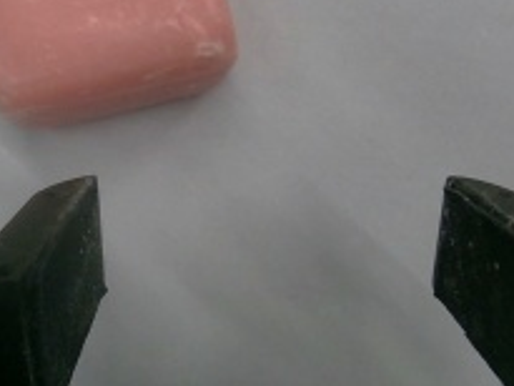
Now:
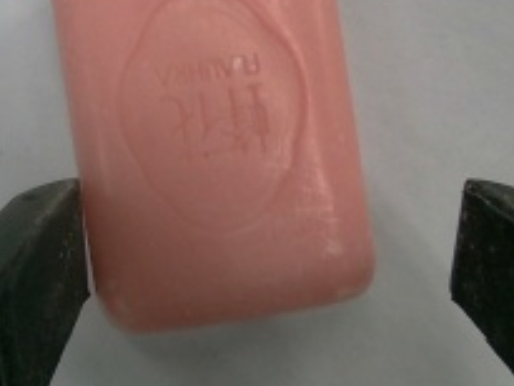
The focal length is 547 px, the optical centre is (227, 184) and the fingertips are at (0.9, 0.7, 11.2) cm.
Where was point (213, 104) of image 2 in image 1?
out of view
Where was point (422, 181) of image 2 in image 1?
[293, 9]
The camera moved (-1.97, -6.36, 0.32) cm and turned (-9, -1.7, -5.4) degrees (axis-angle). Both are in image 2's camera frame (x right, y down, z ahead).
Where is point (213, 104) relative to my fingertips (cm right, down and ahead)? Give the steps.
Same point in image 1: out of view, so can't triangulate
Depth by eye: about 9.6 cm
Right of the camera = (x - centre x) * depth / focal length = (213 - 227) * 9.6 / 547 = -0.2 cm
Down from the camera = (y - centre y) * depth / focal length = (104 - 184) * 9.6 / 547 = -1.4 cm
From the fingertips = (right, down, depth) - fingertips = (-0.2, -1.4, 9.6) - (0.9, 0.7, 11.2) = (-1.1, -2.1, -1.6) cm
Between the fingers? no
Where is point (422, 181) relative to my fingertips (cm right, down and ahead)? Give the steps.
Same point in image 1: (293, 9)
Lens distortion: small
With the camera's turn undone = (293, 9) rotated by (9, 1.7, 5.4) degrees = (336, -84)
Shift in y = -84 - 181 = -265 px
Pixels from centre = -84 - 184 = -268 px
Depth = (focal length * move down - pixels from centre * move ahead) / shift = (547 * (-6.36) - (-268) * 0.32) / (-265) = (-3478.92 - (-85.76)) / (-265) = -3393.16 / (-265) = 12.8 cm
Right of the camera = (x - centre x) * depth / focal length = (422 - 227) * 12.8 / 547 = 4.6 cm
Down from the camera = (y - centre y) * depth / focal length = (181 - 184) * 12.8 / 547 = -0.1 cm
From the fingertips = (right, down, depth) - fingertips = (4.6, -0.1, 12.8) - (0.9, 0.7, 11.2) = (3.7, -0.8, 1.6) cm
Between the fingers? no
